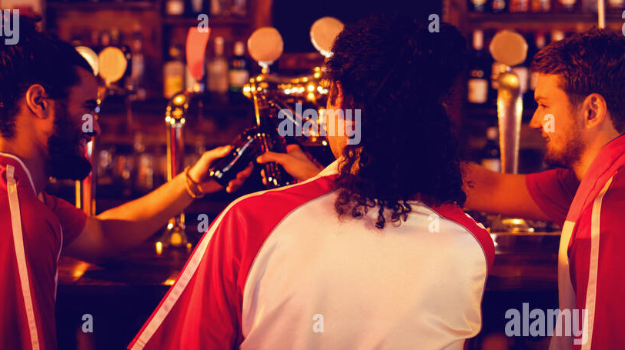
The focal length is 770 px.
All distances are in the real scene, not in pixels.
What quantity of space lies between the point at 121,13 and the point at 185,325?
3.38m

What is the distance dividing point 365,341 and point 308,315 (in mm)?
95

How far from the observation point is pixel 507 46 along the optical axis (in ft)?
7.38

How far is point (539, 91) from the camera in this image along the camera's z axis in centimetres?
158

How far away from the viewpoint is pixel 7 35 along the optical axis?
1.59 meters

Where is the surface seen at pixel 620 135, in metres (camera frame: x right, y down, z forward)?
(0.61, -0.08, 1.52)

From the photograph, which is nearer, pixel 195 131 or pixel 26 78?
pixel 26 78

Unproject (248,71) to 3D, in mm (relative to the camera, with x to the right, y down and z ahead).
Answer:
(-342, -554, 4087)

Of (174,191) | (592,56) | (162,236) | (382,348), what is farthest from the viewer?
(162,236)

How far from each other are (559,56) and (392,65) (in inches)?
21.8

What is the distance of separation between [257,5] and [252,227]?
3001 mm

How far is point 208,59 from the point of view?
13.7 ft

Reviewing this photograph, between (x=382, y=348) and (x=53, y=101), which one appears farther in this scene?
(x=53, y=101)

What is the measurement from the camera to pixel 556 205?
177 centimetres

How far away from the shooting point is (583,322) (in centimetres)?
123

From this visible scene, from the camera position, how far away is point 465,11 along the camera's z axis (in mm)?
3939

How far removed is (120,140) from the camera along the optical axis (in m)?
4.29

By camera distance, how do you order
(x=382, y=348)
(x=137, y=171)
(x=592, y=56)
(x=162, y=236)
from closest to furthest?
(x=382, y=348)
(x=592, y=56)
(x=162, y=236)
(x=137, y=171)

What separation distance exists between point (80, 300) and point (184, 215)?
63 centimetres

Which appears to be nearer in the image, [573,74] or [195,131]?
[573,74]

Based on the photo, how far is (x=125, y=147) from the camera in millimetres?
4265

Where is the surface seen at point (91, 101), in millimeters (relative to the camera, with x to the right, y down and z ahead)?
(-485, -162, 1687)

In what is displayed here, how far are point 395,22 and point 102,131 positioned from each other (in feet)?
11.4
